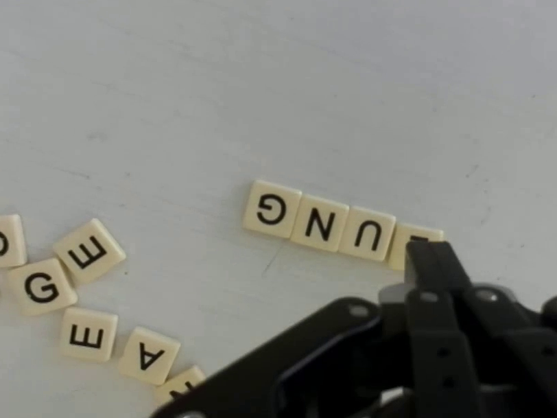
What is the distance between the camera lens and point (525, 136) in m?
0.188

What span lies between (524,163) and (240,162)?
0.111m

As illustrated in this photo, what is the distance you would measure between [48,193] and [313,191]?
3.77 inches

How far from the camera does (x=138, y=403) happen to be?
0.210 m

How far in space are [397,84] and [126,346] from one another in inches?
5.70

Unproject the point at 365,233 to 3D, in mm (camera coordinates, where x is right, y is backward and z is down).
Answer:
(34, -192, 9)

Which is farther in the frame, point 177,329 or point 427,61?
point 177,329

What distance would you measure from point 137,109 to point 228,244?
0.193 ft

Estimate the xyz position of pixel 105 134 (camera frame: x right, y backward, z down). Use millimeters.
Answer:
(-61, -190, -27)

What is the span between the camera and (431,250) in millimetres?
154

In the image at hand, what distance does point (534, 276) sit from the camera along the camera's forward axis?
0.199 meters

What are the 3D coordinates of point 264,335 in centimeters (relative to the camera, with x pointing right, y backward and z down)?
(-0.5, -20.4, 5.1)

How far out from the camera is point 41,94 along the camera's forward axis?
18.7 cm

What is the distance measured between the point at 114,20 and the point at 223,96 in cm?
4.4

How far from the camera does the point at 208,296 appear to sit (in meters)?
0.201

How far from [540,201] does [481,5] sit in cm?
7.9

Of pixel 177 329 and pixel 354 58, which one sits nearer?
pixel 354 58

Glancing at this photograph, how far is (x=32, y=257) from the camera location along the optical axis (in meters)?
0.198

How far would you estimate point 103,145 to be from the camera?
0.190 m

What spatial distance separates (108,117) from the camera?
7.42 inches
